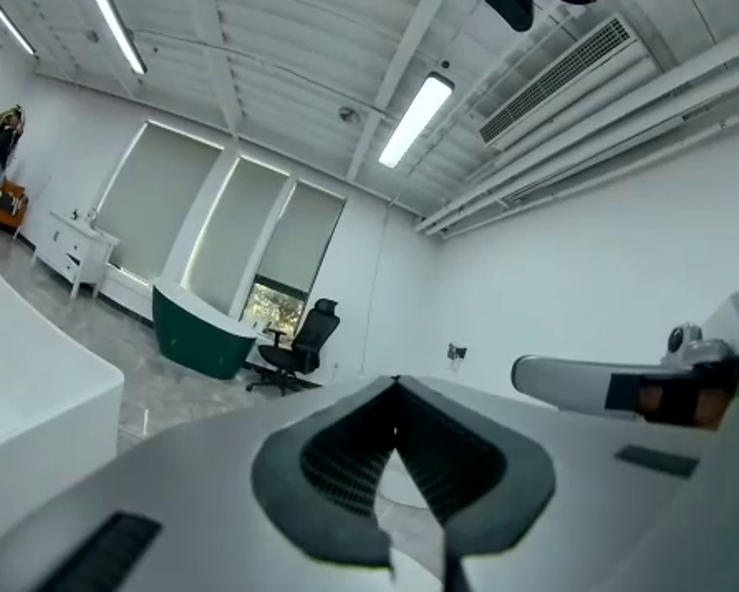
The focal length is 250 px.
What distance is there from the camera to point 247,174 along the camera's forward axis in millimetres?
2900

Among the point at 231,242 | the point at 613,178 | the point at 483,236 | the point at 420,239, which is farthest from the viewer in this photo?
the point at 420,239

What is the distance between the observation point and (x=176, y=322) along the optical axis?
2.081 m

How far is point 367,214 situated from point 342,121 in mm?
1313

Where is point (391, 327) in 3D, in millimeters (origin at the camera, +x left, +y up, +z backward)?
(-288, -416, -3276)

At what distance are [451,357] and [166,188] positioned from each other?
12.904 ft

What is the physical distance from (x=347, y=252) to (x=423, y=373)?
1753mm

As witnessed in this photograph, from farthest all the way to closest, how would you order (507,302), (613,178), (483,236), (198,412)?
(483,236) → (507,302) → (198,412) → (613,178)

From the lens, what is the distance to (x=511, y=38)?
0.845 metres

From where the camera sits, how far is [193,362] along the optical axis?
2191 millimetres

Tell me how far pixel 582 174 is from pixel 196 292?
4.108 metres

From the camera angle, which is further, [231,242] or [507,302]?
[231,242]

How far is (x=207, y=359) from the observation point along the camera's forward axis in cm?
222.3

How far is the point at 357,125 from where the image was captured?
2.123m

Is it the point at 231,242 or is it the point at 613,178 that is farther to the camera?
the point at 231,242

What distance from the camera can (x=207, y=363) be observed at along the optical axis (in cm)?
223.3

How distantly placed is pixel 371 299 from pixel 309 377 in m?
1.247

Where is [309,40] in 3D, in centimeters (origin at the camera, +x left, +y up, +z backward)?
(51.4, 187.0, -128.0)

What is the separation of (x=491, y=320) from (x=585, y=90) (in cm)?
187.5

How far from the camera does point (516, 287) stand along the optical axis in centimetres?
189.7

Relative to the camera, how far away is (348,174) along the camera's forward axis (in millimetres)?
2837

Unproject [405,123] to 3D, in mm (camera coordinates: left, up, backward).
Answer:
(-246, 1273, -1565)

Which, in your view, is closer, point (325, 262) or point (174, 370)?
point (174, 370)
